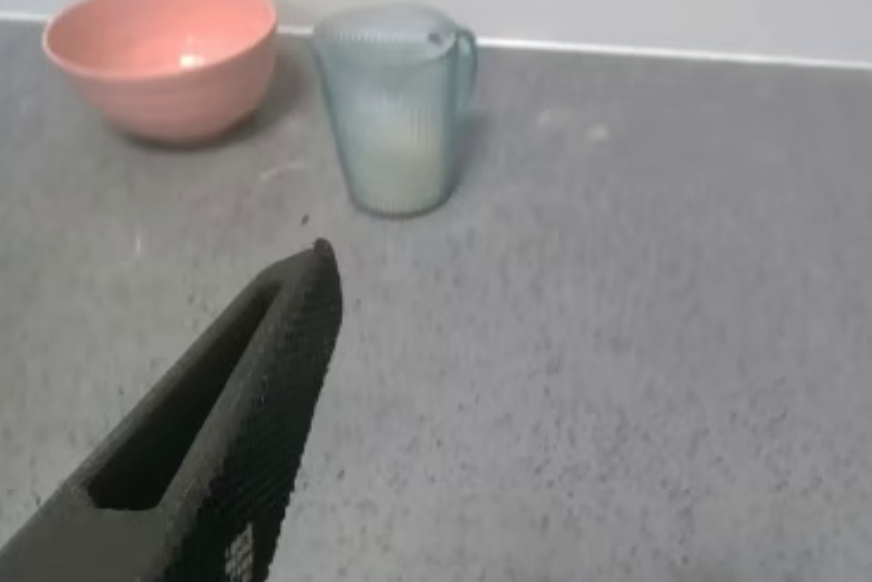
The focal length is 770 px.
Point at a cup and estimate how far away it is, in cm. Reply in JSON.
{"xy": [364, 46], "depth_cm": 47.0}
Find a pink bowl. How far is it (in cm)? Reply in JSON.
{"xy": [160, 46], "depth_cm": 56.3}
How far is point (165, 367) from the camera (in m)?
0.40
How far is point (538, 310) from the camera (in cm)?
44.8
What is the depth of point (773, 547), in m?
0.35
